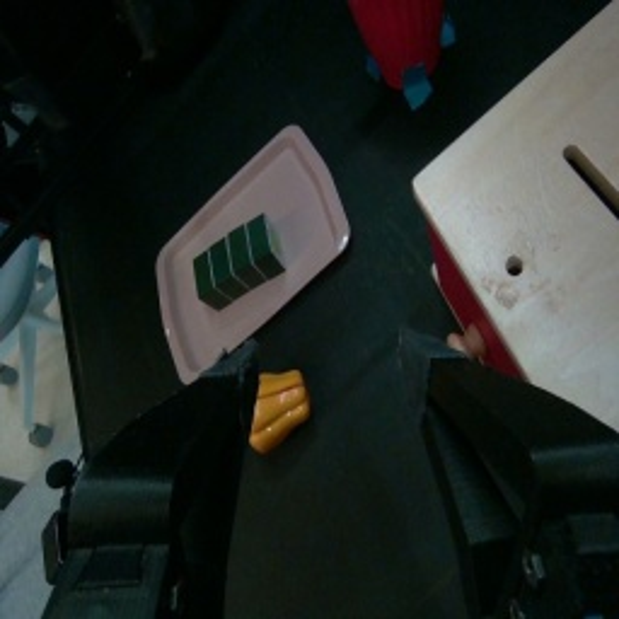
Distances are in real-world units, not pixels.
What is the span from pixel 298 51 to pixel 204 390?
49.4 centimetres

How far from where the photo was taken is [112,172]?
0.64m

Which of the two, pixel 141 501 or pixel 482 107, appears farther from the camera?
pixel 482 107

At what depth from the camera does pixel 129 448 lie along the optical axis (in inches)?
3.17

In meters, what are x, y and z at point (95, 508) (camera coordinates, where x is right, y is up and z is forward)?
(-0.040, -0.028, 0.071)

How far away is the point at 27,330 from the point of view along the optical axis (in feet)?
6.40

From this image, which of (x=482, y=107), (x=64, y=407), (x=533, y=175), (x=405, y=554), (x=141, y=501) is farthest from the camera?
(x=64, y=407)

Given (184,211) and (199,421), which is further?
(184,211)

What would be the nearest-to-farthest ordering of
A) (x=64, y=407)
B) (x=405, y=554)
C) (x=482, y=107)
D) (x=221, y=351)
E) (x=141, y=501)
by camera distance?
(x=141, y=501), (x=405, y=554), (x=482, y=107), (x=221, y=351), (x=64, y=407)

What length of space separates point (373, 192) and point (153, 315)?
12.11 inches

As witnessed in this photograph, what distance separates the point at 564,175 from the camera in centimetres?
21.9

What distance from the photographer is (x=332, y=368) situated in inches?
14.69

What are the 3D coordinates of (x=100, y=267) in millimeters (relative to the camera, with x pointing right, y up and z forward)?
(-322, 50, 582)

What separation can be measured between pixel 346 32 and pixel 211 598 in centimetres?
50.6

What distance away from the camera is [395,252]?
14.80 inches

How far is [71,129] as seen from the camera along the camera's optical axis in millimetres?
730

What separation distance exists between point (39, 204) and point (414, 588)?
76.7 centimetres

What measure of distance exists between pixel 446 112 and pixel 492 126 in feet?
0.53

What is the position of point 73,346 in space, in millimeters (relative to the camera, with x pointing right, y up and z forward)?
(-350, -40, 560)

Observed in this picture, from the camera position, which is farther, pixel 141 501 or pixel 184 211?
pixel 184 211

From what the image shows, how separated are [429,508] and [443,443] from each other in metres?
0.22

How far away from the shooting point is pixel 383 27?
0.36m

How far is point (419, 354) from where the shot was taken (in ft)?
0.41
